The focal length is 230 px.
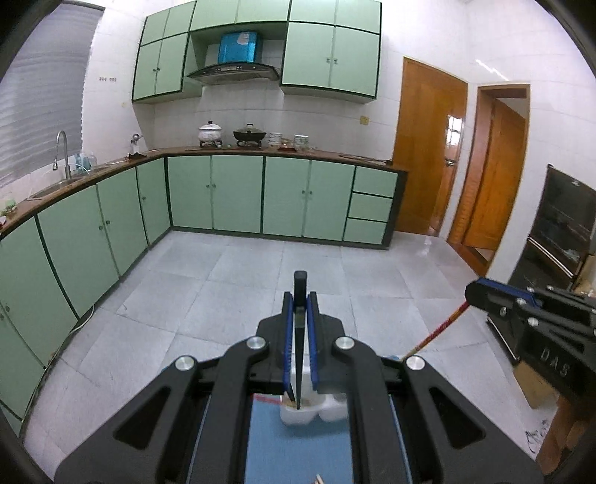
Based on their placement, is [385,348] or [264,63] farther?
[264,63]

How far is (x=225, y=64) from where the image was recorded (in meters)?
1.391

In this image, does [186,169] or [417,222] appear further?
[417,222]

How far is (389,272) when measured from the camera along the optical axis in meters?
1.800

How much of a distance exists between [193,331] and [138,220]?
1.044m

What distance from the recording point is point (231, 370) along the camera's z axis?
2.41 inches

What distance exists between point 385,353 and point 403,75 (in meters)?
2.542

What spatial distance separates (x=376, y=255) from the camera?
2.019 m

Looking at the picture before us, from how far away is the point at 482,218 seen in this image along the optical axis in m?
2.235

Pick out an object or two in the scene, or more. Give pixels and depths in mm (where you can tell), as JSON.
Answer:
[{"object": "black chopstick", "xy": [300, 334]}, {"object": "blue table", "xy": [298, 446]}, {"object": "white twin-cup utensil holder", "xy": [313, 411], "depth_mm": 285}]

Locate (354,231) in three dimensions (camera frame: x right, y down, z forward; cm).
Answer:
(49.7, -11.3, 203.1)

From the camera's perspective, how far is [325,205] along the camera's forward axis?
192.3 cm

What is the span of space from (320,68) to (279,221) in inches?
54.67

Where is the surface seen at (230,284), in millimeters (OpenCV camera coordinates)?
(-466, 274, 1491)

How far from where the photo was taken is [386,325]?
127.8 cm

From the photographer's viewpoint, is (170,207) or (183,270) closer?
(183,270)

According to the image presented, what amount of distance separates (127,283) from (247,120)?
73.78 inches

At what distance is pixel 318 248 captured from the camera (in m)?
2.038
